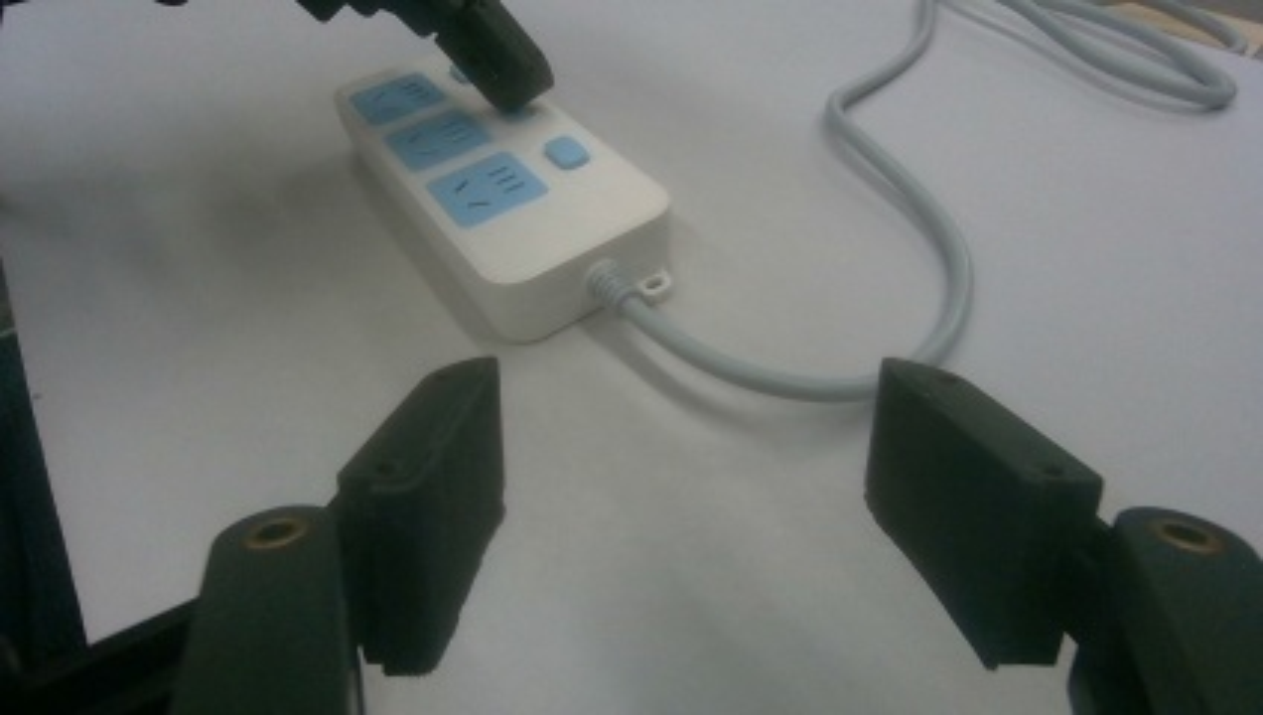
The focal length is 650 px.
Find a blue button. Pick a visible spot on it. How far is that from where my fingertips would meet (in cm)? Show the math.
Where the fingertips would meet: pixel (681, 394), depth: about 11.2 cm
Blue button: pixel (382, 102), depth: about 26.5 cm
Forward = object depth - fingertip depth = 26.5 - 11.2 = 15.3 cm
Right of the fingertips: about -11.1 cm
Down from the fingertips: about -11.1 cm
Straight-line distance = sqrt(forward^2 + right^2 + down^2) = sqrt(15.3^2 + (-11.1)^2 + (-11.1)^2) = 21.9 cm
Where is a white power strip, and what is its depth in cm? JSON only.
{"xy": [528, 201], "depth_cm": 21.5}
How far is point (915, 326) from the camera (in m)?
0.210
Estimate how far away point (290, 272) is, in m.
0.243
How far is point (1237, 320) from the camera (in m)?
0.205
